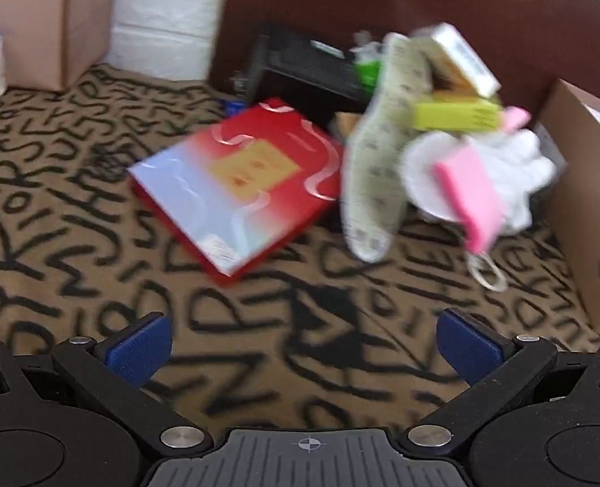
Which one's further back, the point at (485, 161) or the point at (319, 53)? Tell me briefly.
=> I think the point at (319, 53).
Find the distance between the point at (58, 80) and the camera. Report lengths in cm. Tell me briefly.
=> Around 31.9 centimeters.
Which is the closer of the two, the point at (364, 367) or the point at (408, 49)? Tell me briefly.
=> It's the point at (364, 367).
